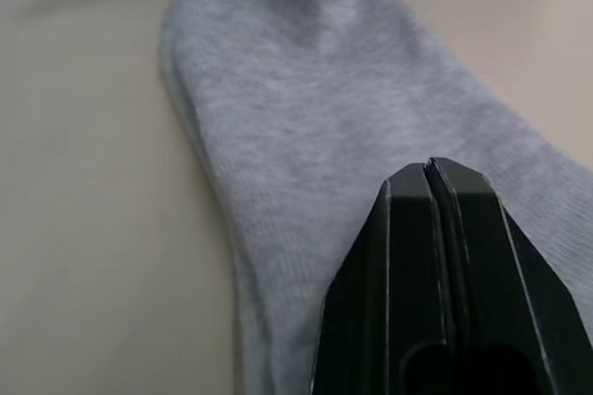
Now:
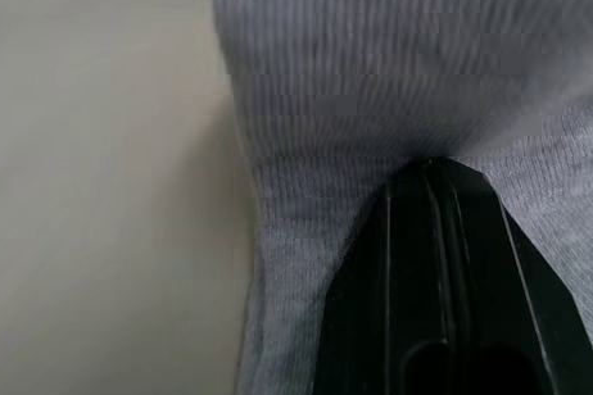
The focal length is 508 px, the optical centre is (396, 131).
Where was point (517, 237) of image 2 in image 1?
on the gripper
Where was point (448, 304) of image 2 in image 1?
on the gripper
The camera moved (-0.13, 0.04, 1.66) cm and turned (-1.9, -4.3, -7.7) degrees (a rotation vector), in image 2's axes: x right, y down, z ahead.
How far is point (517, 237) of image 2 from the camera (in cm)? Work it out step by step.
Match in image 1: it moves with the camera, so can't triangulate
Estimated depth ≈ 6.8 cm
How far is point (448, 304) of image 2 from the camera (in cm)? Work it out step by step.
Match in image 1: it moves with the camera, so can't triangulate
Estimated depth ≈ 6.0 cm
